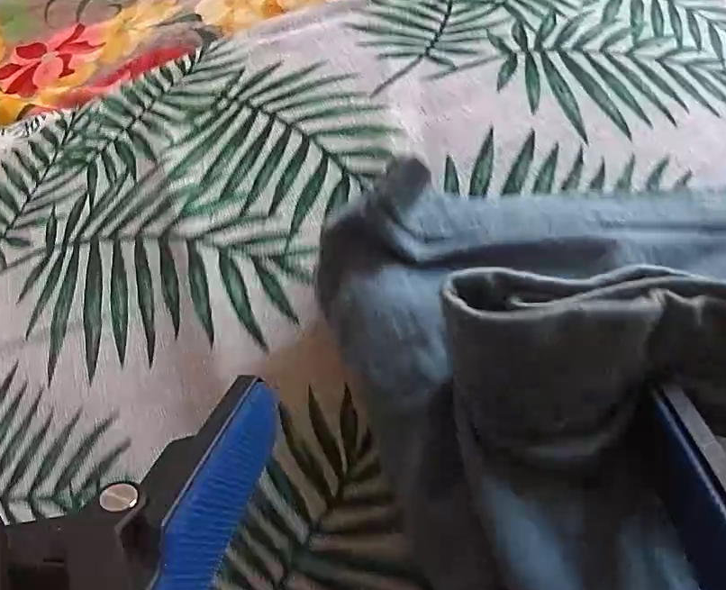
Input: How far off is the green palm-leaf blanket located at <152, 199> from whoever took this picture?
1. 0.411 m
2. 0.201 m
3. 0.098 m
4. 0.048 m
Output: 2. 0.201 m
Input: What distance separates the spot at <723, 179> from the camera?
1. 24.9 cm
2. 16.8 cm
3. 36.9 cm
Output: 2. 16.8 cm
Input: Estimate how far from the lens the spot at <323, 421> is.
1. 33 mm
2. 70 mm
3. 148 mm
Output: 3. 148 mm
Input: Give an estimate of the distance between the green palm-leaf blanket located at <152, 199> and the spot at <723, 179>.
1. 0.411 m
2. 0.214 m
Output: 2. 0.214 m
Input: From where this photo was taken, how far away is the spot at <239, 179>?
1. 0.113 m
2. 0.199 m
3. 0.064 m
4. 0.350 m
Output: 2. 0.199 m
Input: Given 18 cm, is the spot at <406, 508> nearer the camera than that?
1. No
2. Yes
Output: 2. Yes
